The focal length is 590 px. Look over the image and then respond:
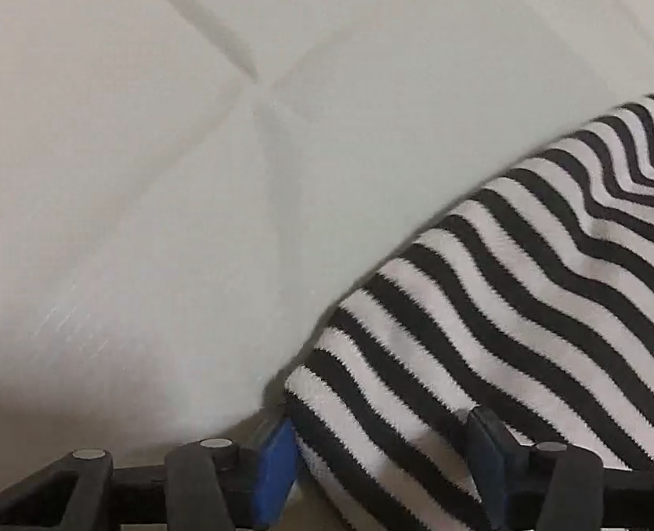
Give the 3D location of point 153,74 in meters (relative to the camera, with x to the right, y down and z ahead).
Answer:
(-0.055, -0.060, 0.172)

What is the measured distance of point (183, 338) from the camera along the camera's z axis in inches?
6.24

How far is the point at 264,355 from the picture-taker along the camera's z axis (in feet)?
0.544

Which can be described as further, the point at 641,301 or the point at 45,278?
the point at 641,301

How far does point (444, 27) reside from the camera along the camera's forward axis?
0.223 m

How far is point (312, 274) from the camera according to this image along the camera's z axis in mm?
178

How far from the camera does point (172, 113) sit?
171 millimetres

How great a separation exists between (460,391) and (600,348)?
1.96 inches

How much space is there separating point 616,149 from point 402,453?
0.153 m

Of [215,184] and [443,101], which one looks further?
[443,101]

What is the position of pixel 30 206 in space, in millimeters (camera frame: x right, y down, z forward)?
(-84, -17, 149)

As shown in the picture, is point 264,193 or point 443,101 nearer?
point 264,193

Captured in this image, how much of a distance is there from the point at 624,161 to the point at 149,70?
18.3 cm

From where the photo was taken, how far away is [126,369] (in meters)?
0.150

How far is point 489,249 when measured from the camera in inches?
7.00

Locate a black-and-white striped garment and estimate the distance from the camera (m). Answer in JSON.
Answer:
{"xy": [600, 287], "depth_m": 0.177}

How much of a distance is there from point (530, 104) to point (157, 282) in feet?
0.553

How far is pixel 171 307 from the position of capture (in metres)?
0.159
